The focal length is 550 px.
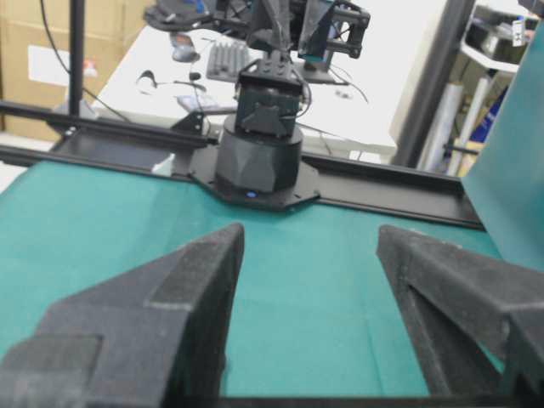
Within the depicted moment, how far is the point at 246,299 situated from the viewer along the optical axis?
596 millimetres

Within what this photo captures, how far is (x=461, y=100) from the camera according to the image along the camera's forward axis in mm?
3517

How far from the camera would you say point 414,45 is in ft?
9.847

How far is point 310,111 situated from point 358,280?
2.596 ft

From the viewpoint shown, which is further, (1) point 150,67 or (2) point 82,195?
(1) point 150,67

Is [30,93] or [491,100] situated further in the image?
[491,100]

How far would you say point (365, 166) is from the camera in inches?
38.26

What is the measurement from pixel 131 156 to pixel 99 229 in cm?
23.0

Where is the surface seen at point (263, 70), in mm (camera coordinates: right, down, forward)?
(-8, -196, 768)

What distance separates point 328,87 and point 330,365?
47.83 inches

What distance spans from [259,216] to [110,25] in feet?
6.402

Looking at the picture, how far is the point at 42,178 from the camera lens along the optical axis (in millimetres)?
737

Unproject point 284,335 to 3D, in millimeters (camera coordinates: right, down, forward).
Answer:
(15, 124, 559)

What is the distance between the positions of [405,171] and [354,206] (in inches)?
7.90

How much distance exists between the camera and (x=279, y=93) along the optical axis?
0.765 metres

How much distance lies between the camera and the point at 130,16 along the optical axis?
2449mm

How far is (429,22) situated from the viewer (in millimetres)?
2945

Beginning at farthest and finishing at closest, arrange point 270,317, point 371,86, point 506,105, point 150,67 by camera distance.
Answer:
point 371,86, point 150,67, point 506,105, point 270,317

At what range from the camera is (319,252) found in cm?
71.1

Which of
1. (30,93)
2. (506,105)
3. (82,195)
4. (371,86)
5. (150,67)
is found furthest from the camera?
(371,86)

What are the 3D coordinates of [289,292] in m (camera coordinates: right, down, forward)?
(0.023, 0.091, 0.623)

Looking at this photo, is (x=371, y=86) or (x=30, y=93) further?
(x=371, y=86)

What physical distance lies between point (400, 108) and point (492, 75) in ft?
2.249
